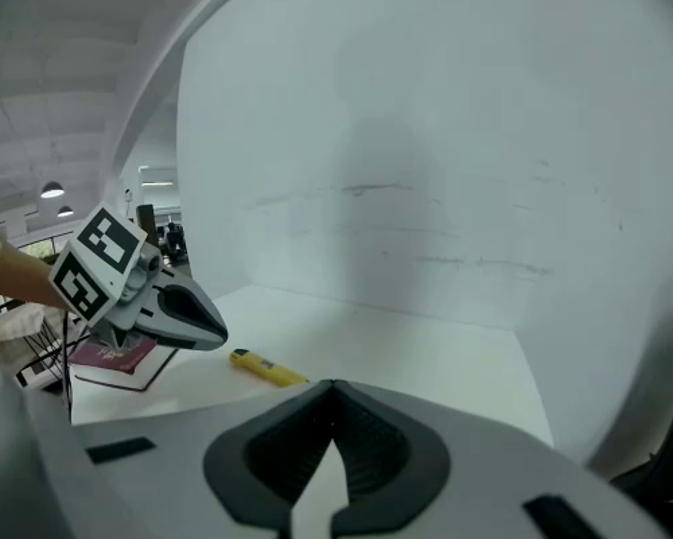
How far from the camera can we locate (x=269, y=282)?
679 mm

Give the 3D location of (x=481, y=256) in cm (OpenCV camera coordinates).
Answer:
(29.2, -2.9, 36.3)

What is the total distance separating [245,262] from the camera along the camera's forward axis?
722 millimetres

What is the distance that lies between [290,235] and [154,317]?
1.494 ft

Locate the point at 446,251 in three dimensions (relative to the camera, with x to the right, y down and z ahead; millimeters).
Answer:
(229, -40, 396)

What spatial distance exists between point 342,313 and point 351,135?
1.396 ft

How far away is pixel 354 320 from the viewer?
457 mm

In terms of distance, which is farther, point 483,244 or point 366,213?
point 366,213

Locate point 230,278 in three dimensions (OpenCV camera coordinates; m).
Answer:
(-0.447, 0.034, 0.801)

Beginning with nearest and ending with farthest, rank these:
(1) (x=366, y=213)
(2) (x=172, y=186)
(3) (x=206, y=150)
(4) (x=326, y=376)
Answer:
1. (4) (x=326, y=376)
2. (1) (x=366, y=213)
3. (3) (x=206, y=150)
4. (2) (x=172, y=186)

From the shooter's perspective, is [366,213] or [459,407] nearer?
[459,407]

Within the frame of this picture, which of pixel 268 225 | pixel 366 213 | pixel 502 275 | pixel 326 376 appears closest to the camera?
pixel 326 376

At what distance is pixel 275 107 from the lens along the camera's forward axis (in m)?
0.506

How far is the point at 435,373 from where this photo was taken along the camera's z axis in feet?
0.911

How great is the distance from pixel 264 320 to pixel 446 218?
0.467 meters

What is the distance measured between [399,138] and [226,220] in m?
0.660

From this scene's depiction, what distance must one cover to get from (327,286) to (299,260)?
0.115m

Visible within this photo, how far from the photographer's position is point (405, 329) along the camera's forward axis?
16.02 inches

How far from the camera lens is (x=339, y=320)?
460mm

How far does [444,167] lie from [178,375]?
0.631m

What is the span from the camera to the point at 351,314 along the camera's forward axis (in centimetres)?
48.0

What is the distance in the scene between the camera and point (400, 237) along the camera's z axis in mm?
437

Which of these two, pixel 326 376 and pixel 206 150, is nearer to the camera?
pixel 326 376
